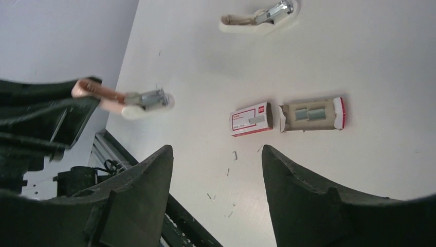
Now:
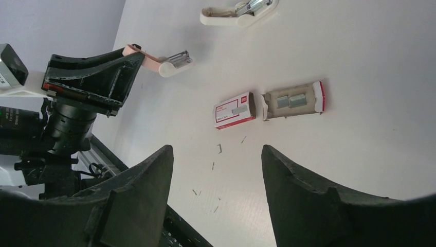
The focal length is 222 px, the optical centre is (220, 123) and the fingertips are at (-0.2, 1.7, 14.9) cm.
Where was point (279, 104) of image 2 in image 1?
[297, 116]
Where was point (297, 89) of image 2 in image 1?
[316, 103]
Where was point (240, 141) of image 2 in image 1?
[256, 150]
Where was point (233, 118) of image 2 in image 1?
[249, 127]
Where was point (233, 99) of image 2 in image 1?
[250, 108]
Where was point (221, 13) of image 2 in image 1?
[240, 20]
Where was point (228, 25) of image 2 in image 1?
[246, 33]
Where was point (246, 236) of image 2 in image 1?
[259, 243]
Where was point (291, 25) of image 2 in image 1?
[312, 36]
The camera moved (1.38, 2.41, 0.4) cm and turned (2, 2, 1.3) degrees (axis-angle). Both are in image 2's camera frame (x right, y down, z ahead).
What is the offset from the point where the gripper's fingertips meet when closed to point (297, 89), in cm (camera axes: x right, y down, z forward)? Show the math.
Match in image 1: (316, 103)
Lens distortion: small
Corrected for the turn = (316, 103) rotated by (-2, -2, -1.3) degrees = (306, 109)
Shift in y = 109 - 89 = 20 px
Pixels from centre = 109 - 123 = -14 px
Depth = (focal length * move down - pixels from centre * move ahead) / shift = (222 * 2.41 - (-14) * 0.4) / 20 = (535.02 - (-5.6)) / 20 = 540.62 / 20 = 27.0 cm
Right of the camera = (x - centre x) * depth / focal length = (297 - 220) * 27.0 / 222 = 9.4 cm
Down from the camera = (y - centre y) * depth / focal length = (89 - 123) * 27.0 / 222 = -4.1 cm
Offset = (right, down, depth) - fingertips = (9.4, -4.1, 27.0) - (-0.2, 1.7, 14.9) = (9.6, -5.8, 12.1) cm
Between the fingers? no
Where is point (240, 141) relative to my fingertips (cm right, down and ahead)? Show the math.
Match in image 1: (256, 150)
Lens distortion: small
Corrected for the turn = (256, 150) rotated by (-2, -2, -1.3) degrees = (249, 157)
Shift in y = 157 - 141 = 16 px
Pixels from centre = 157 - 123 = 34 px
Depth = (focal length * move down - pixels from centre * move ahead) / shift = (222 * 2.41 - 34 * 0.4) / 16 = (535.02 - 13.6) / 16 = 521.42 / 16 = 32.6 cm
Right of the camera ≈ 3.1 cm
Down from the camera ≈ 2.7 cm
Offset = (right, down, depth) - fingertips = (3.1, 2.7, 32.6) - (-0.2, 1.7, 14.9) = (3.3, 1.0, 17.7) cm
Between the fingers? no
